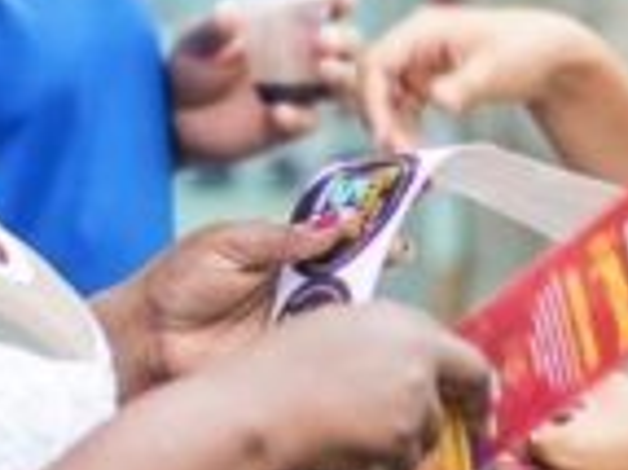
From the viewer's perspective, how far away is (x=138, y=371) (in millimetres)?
2824

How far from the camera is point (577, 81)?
3543 mm

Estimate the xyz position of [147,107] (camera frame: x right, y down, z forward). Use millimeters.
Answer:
(-156, -119, 3601)

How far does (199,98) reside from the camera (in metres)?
3.68

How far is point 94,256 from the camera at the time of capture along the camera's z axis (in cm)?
345

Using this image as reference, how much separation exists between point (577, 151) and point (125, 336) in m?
0.83

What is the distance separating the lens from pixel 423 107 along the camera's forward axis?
358 cm

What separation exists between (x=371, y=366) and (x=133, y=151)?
4.22 ft

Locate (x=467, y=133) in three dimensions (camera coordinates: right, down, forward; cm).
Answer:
(21, -14, 529)

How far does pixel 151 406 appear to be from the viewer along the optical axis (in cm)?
222

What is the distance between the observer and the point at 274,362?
2.27 meters

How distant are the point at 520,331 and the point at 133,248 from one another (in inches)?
42.7

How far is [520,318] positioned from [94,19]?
115 cm

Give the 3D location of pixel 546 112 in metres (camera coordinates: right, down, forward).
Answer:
(0.22, -0.11, 3.57)

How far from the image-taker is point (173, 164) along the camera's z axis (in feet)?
12.1

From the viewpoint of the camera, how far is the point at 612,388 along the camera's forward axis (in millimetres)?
2913
